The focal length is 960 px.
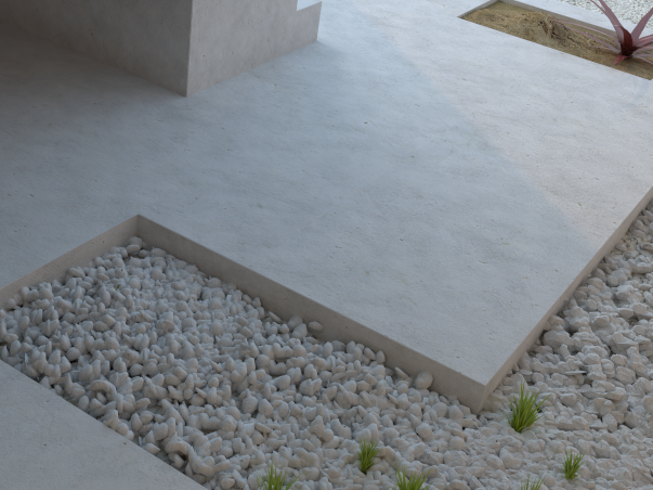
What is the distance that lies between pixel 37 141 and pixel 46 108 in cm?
26

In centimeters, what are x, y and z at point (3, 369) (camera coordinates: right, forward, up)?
(-81, 236, -31)

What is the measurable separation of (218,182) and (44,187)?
1.84 ft

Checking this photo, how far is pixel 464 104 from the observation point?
403 centimetres

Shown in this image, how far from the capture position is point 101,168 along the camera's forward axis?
3.16 meters

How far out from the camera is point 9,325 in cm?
255

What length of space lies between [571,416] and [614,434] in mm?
117

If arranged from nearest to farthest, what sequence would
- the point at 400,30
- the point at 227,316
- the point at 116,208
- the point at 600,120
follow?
1. the point at 227,316
2. the point at 116,208
3. the point at 600,120
4. the point at 400,30

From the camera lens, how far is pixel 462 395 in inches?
100.0

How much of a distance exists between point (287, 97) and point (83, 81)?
80 cm

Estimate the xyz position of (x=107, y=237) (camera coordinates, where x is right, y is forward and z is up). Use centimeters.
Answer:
(-66, 286, 2)

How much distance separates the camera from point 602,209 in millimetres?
3408

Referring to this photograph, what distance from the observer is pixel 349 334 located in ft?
8.77

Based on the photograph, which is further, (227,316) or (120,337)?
(227,316)

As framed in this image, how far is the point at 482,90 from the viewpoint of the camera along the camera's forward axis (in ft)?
13.7

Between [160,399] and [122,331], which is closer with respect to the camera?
[160,399]

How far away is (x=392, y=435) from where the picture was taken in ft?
7.85

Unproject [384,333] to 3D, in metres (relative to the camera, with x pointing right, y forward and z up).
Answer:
(0.16, 2.62, -0.24)

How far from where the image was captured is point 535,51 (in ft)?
15.4

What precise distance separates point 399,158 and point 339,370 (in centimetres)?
120

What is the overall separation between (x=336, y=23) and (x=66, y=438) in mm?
2959

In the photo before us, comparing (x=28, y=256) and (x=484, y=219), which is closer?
(x=28, y=256)

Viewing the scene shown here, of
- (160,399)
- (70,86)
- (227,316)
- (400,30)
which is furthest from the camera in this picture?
(400,30)
